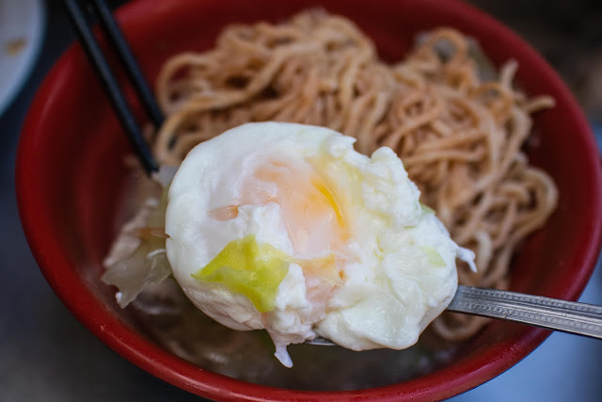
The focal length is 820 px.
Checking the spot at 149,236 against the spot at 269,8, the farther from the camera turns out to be the spot at 269,8.
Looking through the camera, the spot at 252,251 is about 21 centimeters away.
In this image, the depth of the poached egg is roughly 22 centimeters.
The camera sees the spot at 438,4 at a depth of 30 centimeters.
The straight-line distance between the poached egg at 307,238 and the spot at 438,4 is 13 centimeters.
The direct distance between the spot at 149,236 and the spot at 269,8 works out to 11 centimeters.
